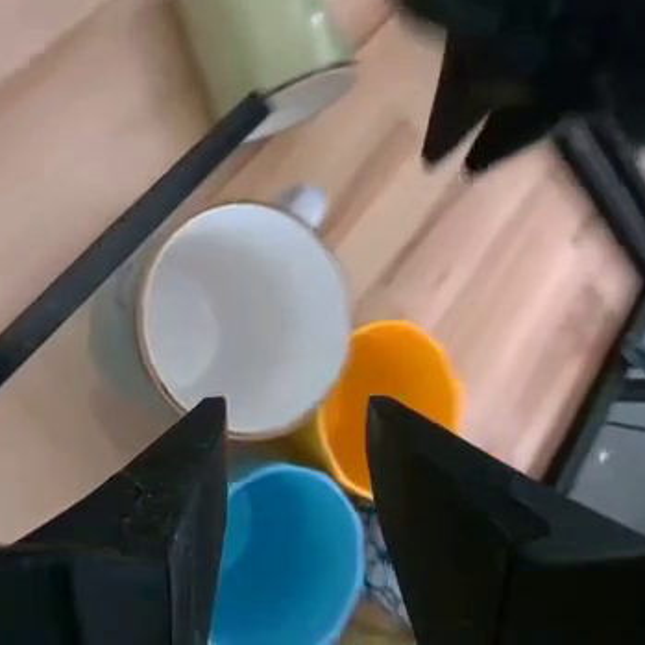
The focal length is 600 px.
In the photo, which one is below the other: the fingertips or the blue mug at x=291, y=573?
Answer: the blue mug at x=291, y=573
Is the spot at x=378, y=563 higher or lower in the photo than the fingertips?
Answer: lower
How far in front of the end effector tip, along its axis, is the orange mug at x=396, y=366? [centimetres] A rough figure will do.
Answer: 20cm
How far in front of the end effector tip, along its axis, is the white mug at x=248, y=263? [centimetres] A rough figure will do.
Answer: 16cm
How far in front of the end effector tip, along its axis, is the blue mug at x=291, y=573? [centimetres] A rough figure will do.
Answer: 14cm
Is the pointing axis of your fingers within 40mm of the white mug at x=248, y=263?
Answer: yes
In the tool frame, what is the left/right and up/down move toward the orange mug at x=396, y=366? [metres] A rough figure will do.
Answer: 0.07m right, 0.09m down
